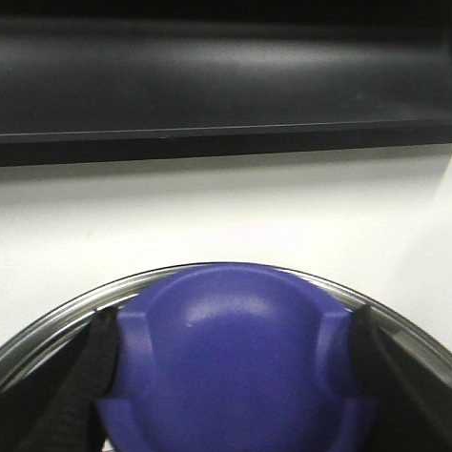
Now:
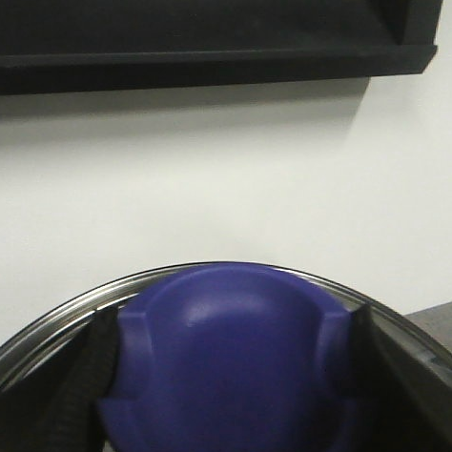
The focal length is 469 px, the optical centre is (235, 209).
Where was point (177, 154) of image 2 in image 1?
[279, 206]
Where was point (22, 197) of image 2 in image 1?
[150, 239]
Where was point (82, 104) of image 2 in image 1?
[204, 162]
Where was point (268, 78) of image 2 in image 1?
[368, 144]
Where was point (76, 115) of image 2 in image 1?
[199, 171]
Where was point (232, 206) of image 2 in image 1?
[324, 253]
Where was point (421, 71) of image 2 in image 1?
out of view
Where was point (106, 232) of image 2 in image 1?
hidden
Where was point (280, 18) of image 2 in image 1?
[380, 92]
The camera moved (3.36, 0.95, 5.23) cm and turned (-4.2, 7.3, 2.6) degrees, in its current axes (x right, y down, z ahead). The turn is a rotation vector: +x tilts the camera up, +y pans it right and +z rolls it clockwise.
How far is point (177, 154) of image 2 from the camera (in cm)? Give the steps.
In image 1: (279, 206)
Lens distortion: small
Corrected for the turn = (279, 206) rotated by (4.2, -7.3, -2.6) degrees = (218, 171)
Parallax in x = 218 - 177 = 41 px
Pixels from centre = 218 - 235 = -17 px
Depth = (focal length * move right - pixels from centre * move ahead) / parallax = (469 * 3.36 - (-17) * 5.23) / 41 = (1575.84 - (-88.91)) / 41 = 1664.75 / 41 = 40.6 cm
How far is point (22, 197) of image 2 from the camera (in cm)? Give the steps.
In image 1: (150, 239)
Lens distortion: small
Corrected for the turn = (150, 239) rotated by (4.2, -7.3, -2.6) degrees = (87, 210)
Parallax in x = 87 - 22 = 65 px
Pixels from centre = 87 - 235 = -148 px
Depth = (focal length * move right - pixels from centre * move ahead) / parallax = (469 * 3.36 - (-148) * 5.23) / 65 = (1575.84 - (-774.04)) / 65 = 2349.88 / 65 = 36.2 cm
